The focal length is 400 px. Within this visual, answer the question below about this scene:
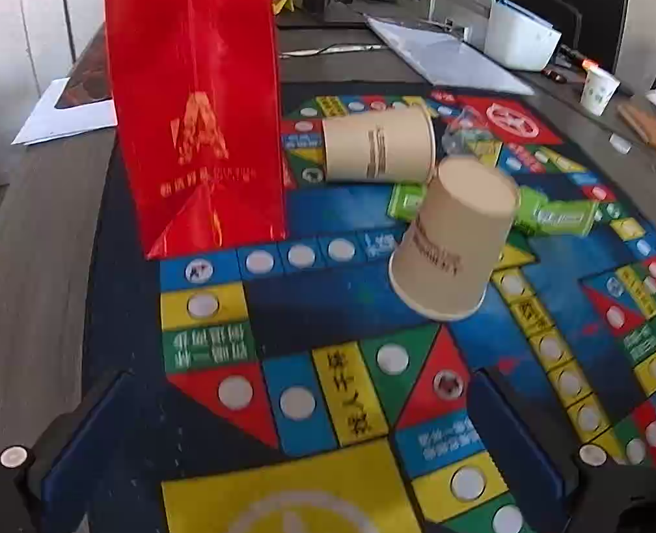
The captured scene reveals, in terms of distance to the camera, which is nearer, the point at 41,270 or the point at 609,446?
the point at 609,446

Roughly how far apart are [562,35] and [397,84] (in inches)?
28.05

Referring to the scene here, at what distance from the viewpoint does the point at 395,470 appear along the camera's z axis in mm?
187

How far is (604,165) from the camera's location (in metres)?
0.457

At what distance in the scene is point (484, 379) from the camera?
0.338 ft

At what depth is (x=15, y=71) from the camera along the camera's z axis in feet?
3.415

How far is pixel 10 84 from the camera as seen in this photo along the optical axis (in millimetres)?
1069

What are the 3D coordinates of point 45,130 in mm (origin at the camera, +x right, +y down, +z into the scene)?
(-330, -159, 365)

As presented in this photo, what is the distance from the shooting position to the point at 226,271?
262 mm

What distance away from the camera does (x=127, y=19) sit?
14.9cm

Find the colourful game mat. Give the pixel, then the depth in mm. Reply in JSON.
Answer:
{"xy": [312, 325], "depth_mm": 242}

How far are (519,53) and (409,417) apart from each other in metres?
0.747

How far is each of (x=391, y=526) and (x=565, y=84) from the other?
2.931 feet

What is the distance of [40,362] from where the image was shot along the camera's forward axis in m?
0.197

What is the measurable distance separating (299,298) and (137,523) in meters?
0.166

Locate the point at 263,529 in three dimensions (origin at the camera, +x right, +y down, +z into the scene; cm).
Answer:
(-2.9, 12.6, 16.0)

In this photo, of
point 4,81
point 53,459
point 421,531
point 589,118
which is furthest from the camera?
point 4,81

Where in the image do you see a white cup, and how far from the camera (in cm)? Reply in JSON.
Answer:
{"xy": [600, 90], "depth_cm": 58.5}

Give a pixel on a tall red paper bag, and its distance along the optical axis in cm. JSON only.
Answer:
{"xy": [195, 64], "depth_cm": 18.3}

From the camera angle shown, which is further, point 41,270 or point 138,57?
point 41,270
